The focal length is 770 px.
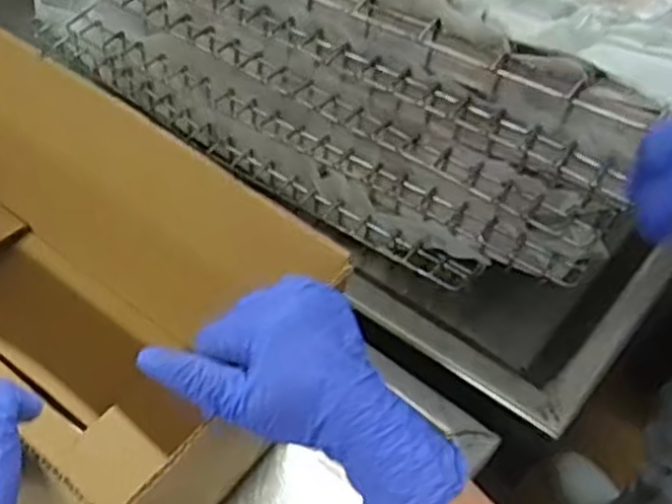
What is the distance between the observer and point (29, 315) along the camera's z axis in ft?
2.010

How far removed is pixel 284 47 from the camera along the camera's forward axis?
0.642 meters

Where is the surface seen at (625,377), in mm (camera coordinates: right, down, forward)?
(529, 242, 1538)

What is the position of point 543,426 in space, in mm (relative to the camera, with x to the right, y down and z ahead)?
(152, 133, 604)

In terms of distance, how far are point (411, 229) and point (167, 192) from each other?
0.749ft

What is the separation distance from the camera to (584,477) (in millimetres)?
1517

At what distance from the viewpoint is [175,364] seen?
13.65 inches

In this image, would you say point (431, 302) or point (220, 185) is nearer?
point (220, 185)

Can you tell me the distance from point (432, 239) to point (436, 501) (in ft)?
1.039

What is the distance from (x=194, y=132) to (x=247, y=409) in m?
0.432

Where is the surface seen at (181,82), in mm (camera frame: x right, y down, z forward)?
(-143, -153, 706)

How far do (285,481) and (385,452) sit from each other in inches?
8.31

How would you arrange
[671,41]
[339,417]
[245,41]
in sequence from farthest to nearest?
[245,41] → [671,41] → [339,417]

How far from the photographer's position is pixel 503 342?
68.6 cm

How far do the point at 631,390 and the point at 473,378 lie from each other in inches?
40.59

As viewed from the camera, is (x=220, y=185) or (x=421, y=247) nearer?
(x=220, y=185)

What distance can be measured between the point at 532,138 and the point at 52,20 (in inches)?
18.22

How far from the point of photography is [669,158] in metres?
0.392

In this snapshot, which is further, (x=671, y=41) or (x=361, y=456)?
(x=671, y=41)

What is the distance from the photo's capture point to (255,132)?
698 mm

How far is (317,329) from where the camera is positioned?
0.373m

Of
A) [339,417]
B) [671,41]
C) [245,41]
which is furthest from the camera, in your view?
[245,41]

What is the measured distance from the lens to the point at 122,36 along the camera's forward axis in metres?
0.714
